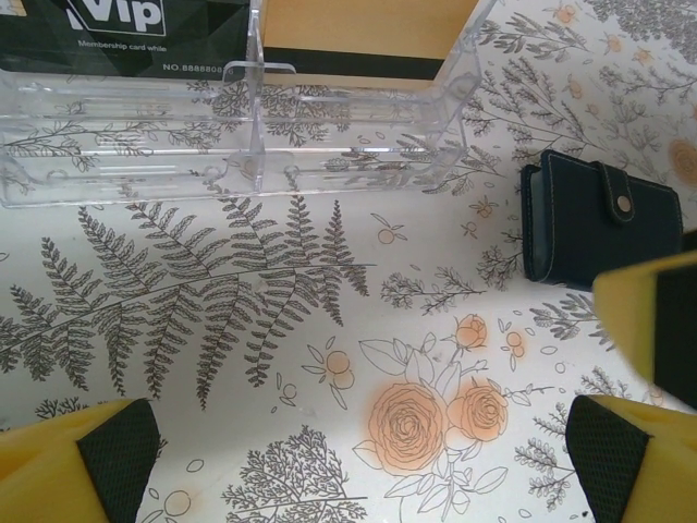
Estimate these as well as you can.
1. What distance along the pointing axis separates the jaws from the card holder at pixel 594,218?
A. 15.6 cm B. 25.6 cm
A
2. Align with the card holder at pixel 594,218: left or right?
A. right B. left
A
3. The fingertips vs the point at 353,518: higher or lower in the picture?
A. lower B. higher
B
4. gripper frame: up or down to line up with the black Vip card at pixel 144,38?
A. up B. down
A
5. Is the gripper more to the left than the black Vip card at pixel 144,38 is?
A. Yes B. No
B
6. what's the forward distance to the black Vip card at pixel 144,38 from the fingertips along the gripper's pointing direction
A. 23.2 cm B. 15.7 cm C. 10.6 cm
C
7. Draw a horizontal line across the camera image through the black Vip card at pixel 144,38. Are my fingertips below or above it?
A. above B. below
B
